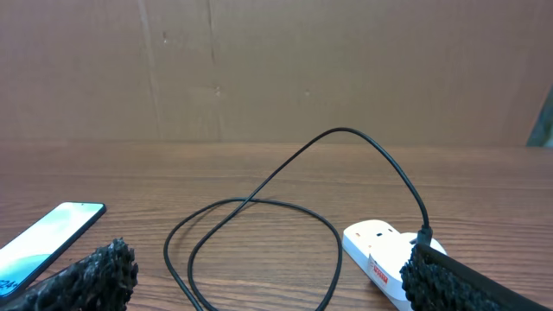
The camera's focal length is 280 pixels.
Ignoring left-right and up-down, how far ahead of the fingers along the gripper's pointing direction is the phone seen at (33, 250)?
18.6cm.
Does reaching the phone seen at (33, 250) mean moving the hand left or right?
Left.
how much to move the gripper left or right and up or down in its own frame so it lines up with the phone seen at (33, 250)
Left by 29.6cm; down by 17.6cm.
